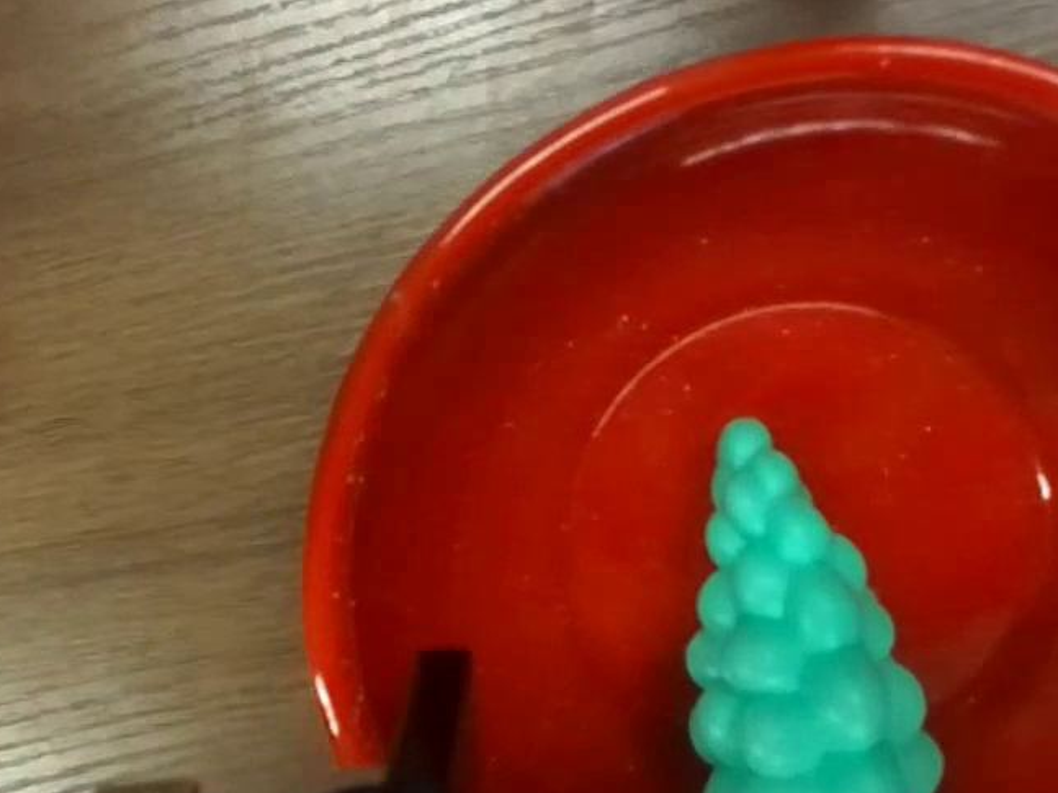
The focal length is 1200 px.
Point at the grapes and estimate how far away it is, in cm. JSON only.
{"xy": [811, 697], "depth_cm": 21.2}
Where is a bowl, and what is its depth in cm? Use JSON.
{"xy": [852, 66], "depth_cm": 16.7}
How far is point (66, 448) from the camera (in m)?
0.25
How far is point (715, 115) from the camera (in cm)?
17.6
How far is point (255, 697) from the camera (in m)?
0.26
